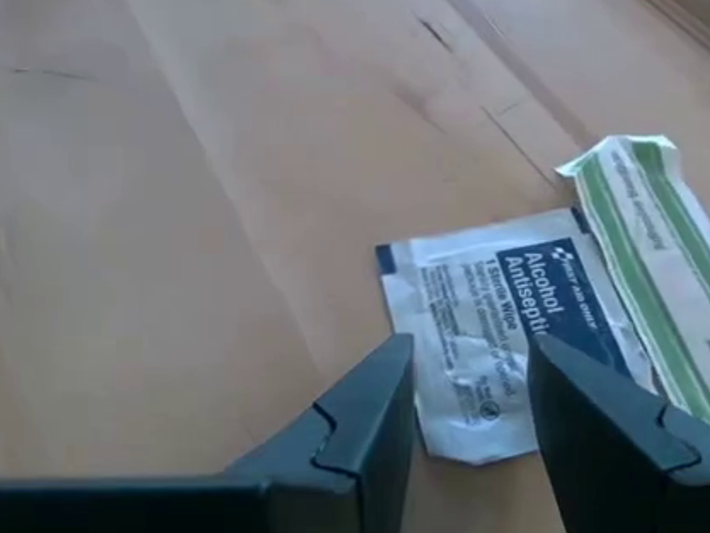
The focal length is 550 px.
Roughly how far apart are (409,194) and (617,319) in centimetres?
6.1

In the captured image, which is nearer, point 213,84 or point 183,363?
point 183,363

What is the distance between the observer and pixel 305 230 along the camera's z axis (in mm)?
143

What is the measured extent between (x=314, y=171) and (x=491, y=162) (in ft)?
0.158

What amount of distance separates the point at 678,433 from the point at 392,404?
37 mm

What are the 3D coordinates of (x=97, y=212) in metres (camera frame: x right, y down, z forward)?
(-0.063, -0.014, 0.147)

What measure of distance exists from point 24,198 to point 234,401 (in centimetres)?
7.7

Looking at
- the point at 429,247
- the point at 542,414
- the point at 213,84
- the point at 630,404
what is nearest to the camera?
the point at 630,404

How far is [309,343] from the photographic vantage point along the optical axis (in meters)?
0.129

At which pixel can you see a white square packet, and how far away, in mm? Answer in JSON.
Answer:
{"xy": [492, 332], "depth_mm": 123}

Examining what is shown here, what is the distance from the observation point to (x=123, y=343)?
0.428 ft

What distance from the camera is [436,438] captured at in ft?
0.373

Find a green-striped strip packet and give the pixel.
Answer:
(705, 302)

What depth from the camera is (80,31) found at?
17.7 cm

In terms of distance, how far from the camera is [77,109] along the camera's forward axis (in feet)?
0.533

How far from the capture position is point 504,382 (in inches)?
4.63

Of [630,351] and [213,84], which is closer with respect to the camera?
[630,351]

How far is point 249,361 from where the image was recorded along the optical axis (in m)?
0.127

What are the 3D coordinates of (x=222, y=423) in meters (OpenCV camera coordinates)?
(-0.027, 0.033, 0.121)
